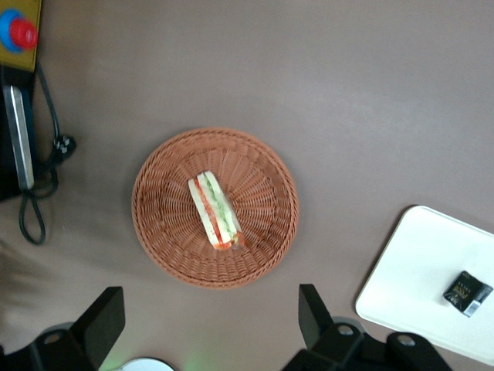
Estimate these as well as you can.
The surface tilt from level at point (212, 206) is 52 degrees.
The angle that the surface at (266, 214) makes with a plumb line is 88 degrees.
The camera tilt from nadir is 12 degrees.
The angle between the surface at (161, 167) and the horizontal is 58 degrees.
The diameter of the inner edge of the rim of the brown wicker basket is 272 mm.
